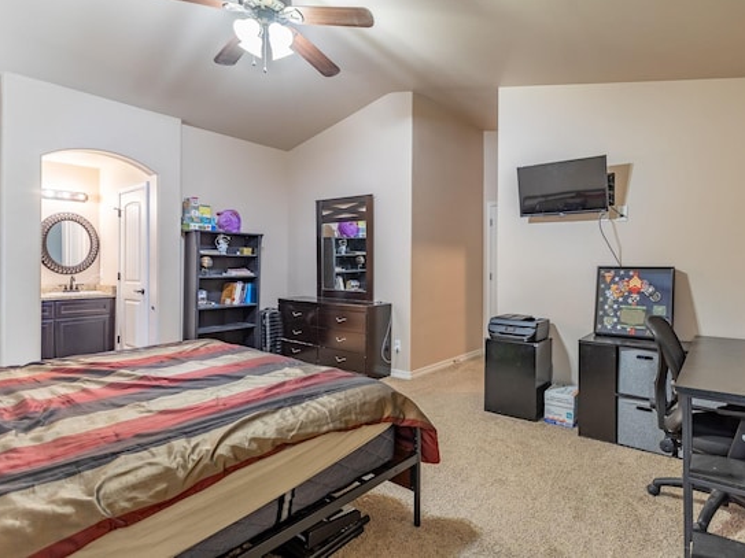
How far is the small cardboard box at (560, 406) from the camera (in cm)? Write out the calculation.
Edge pixels: (566, 385), (566, 427)
Real size ≈ 31.4 cm
Size in pixels = 427 - 385 = 42 px
Focal length ≈ 440 px
Distance = focal length × real size / size in pixels = 440 × 31.4 / 42 = 329.0 cm
